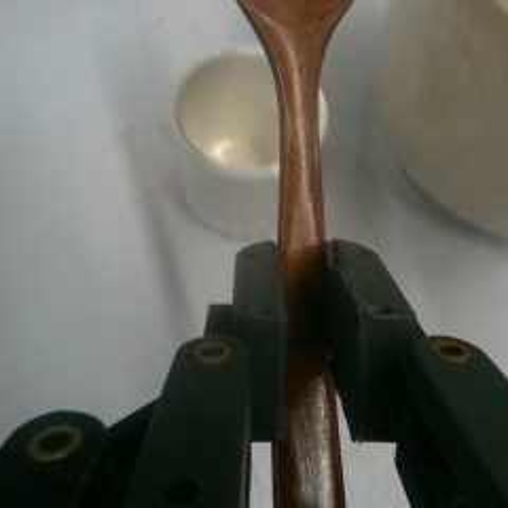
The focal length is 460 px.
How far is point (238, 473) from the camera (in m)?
0.05
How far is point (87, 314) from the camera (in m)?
0.22
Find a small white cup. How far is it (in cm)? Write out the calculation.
Location: (227, 106)
Edges: (227, 49), (227, 233)
Size in the image = 233 - 49 = 184 px
True size ≈ 8.3 cm
Depth = focal length · true size / size in the image = 460 · 8.3 / 184 = 20.8 cm
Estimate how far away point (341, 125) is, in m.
0.27
